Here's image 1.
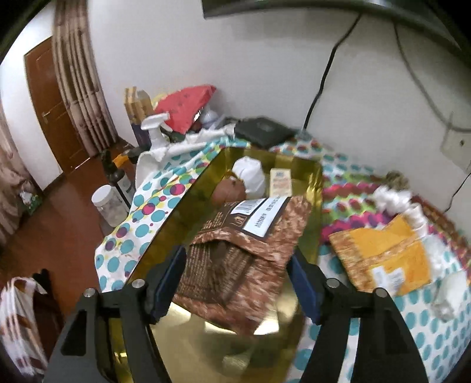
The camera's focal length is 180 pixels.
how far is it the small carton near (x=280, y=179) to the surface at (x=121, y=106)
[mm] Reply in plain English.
The Euclidean distance from the small carton near (x=280, y=179) to the surface at (x=121, y=106) measures 1729 millimetres.

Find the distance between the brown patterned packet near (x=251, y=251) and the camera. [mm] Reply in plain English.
The picture puts the brown patterned packet near (x=251, y=251) at a depth of 103 millimetres.

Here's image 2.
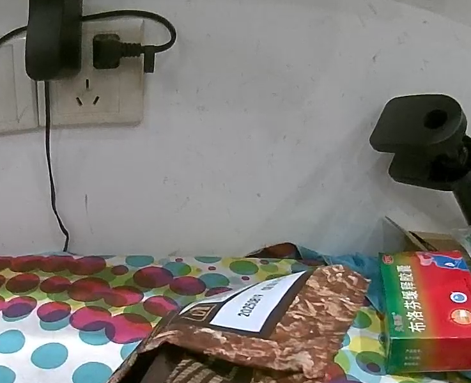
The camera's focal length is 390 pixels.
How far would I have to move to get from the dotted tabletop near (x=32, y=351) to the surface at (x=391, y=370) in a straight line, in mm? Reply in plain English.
The direct distance between the dotted tabletop near (x=32, y=351) and the surface at (x=391, y=370) works out to 227 millimetres.

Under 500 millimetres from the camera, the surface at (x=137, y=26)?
Yes.

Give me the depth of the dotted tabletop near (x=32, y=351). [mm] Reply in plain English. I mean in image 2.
The depth at the dotted tabletop near (x=32, y=351) is 206 millimetres.

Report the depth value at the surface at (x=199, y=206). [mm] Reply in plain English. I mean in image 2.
Measured from the camera, the surface at (x=199, y=206) is 335 millimetres away.

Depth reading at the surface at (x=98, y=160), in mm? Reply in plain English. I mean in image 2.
Looking through the camera, the surface at (x=98, y=160) is about 313 millimetres away.

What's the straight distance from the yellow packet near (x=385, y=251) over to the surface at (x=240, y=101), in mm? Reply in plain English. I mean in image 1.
The estimated distance from the surface at (x=240, y=101) to the yellow packet near (x=385, y=251) is 481 millimetres.

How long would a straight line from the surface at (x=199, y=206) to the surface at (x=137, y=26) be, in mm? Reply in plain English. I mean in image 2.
Between the surface at (x=199, y=206) and the surface at (x=137, y=26), the distance is 159 millimetres.

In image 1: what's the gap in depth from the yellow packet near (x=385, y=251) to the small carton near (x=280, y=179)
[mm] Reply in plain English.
The depth of the small carton near (x=280, y=179) exceeds that of the yellow packet near (x=385, y=251) by 99 millimetres.

